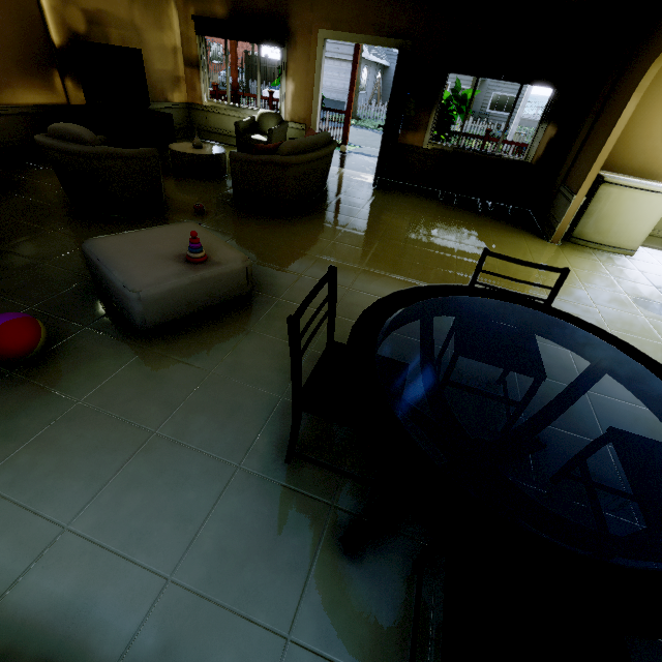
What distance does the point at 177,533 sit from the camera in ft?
4.60

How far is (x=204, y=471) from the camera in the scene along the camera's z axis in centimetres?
162

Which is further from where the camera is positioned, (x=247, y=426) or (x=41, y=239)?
(x=41, y=239)

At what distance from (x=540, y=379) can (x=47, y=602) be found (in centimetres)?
233

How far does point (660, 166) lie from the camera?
4.97 meters

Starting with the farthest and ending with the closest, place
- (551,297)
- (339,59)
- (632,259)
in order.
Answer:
(339,59), (632,259), (551,297)

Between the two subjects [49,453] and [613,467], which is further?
[613,467]

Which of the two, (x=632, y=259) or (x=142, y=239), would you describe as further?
(x=632, y=259)

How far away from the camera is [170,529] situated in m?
1.41

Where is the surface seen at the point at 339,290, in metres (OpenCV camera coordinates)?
(0.08, -0.39, 3.16)

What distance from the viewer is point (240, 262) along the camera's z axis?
102 inches

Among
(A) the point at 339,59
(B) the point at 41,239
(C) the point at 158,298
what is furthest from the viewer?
(A) the point at 339,59

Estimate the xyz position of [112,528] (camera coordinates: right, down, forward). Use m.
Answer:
(-0.92, 0.83, 1.39)

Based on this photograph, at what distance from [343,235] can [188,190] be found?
8.12ft

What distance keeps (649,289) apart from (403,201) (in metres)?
3.67

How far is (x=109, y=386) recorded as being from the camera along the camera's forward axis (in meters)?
1.95

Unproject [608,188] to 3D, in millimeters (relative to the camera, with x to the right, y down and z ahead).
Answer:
(3953, -2024, 4711)

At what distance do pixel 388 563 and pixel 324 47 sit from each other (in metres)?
7.98

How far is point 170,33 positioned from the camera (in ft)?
21.7

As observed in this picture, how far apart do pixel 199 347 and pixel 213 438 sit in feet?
2.50

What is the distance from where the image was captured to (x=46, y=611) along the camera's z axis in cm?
116

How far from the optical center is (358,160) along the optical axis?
27.1 feet

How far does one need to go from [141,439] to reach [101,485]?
0.85 feet
